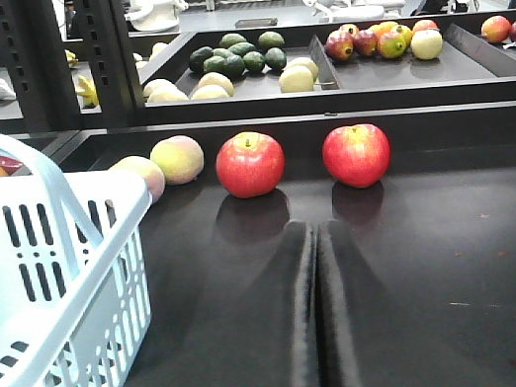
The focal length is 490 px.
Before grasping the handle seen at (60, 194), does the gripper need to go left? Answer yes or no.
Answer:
yes
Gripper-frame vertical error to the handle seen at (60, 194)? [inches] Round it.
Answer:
down by 3 in
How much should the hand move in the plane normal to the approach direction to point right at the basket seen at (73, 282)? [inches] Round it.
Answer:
left by 6 in, down by 5 in
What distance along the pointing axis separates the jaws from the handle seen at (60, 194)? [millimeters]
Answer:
176 mm
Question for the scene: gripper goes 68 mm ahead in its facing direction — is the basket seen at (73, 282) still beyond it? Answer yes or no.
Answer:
yes
